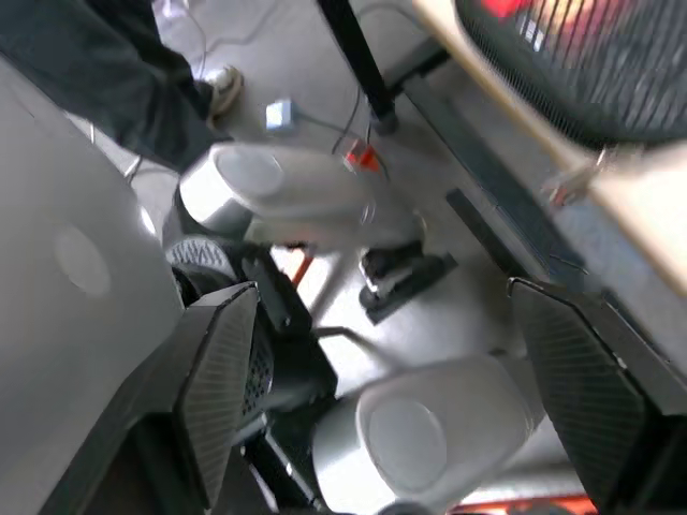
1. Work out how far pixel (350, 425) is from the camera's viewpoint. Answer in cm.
26.7cm
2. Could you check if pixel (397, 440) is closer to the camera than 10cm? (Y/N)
N
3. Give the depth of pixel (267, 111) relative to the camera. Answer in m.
1.117m
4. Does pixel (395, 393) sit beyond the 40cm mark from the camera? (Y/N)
N
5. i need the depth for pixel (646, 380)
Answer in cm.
6.3cm
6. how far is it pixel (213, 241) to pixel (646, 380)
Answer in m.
0.297m
